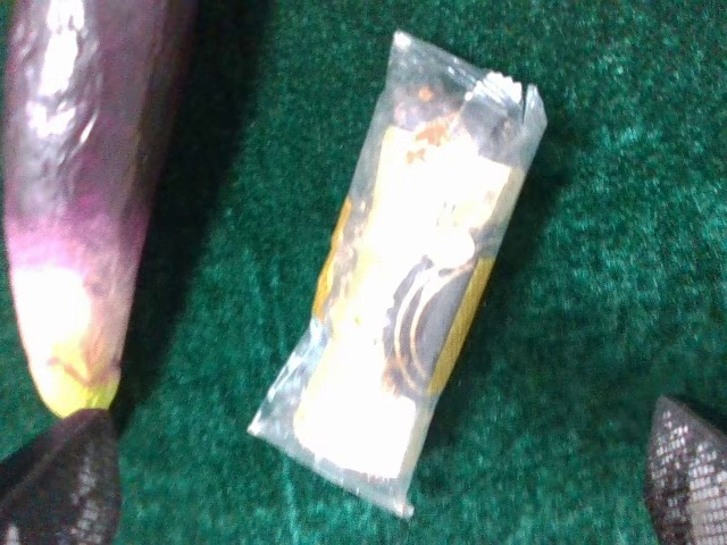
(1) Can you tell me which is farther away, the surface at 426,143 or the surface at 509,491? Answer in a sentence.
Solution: Ranking the surface at 426,143 and the surface at 509,491 by depth, the farther comes out as the surface at 509,491.
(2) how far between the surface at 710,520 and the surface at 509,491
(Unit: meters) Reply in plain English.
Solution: Straight-line distance, the surface at 710,520 to the surface at 509,491: 0.13 m.
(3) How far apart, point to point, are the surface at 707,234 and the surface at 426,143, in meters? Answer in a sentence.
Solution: The distance of the surface at 707,234 from the surface at 426,143 is about 0.09 m.
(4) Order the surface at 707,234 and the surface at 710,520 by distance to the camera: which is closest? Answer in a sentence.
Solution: Of the surface at 707,234 and the surface at 710,520, the shallower in depth is the surface at 710,520.
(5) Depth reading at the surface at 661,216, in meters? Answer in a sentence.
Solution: The surface at 661,216 has a depth from the camera of 0.20 m.
